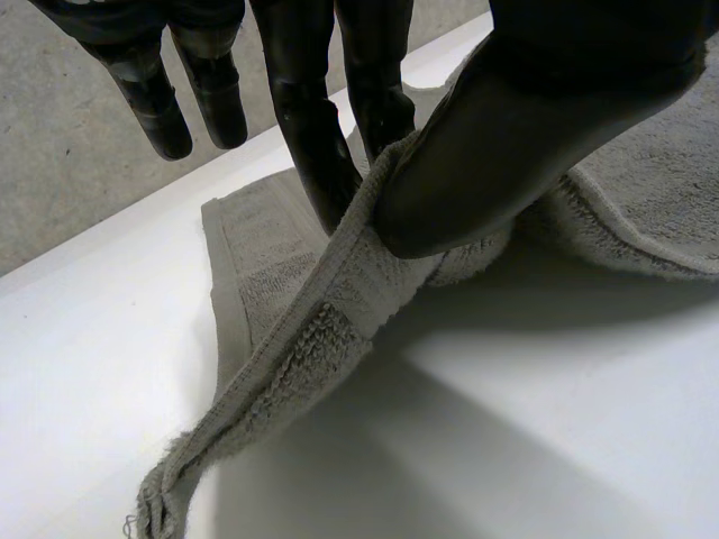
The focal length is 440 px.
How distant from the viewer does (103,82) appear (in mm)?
594

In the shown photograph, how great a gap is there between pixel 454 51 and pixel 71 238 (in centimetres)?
66.1

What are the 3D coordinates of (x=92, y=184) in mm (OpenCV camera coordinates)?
(-378, -125, 618)

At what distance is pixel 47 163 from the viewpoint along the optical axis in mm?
583

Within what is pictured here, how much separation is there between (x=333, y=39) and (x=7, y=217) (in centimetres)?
56.3

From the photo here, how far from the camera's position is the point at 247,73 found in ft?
2.287

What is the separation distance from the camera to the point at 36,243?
1.964 feet

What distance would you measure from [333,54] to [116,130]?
1.240 ft

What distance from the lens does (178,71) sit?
0.640 meters

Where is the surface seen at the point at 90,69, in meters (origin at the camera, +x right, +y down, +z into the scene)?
(-0.360, -0.272, 0.582)

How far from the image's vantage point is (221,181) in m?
0.612

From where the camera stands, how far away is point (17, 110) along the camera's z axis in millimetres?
552

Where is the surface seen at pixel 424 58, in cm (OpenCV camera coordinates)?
(11.0, -37.3, 76.2)

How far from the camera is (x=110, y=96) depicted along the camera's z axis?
60.2cm

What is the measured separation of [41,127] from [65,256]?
17.6 cm

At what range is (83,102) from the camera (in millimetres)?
588
